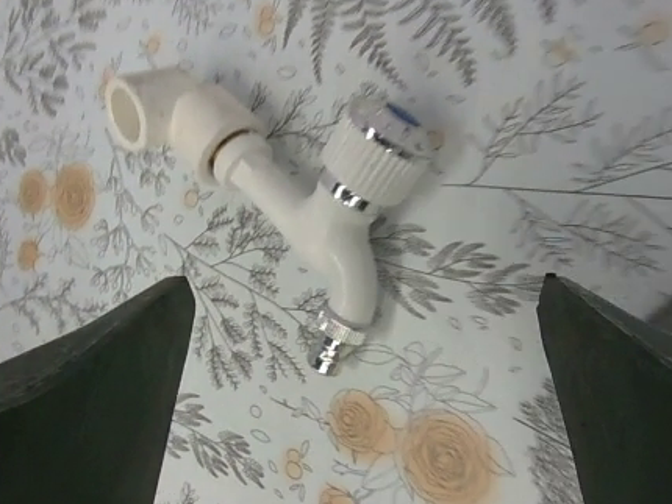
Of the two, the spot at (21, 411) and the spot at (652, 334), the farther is the spot at (652, 334).
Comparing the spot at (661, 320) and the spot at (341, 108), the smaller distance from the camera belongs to the spot at (661, 320).
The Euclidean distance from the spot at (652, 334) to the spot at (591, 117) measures 12.9 centimeters.
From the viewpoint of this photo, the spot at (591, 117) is 21.1 centimeters away.
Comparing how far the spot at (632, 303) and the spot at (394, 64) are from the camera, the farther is the spot at (394, 64).
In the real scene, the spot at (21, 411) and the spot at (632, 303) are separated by 18.8 centimeters, point to point.
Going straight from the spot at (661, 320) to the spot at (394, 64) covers 14.4 centimeters.
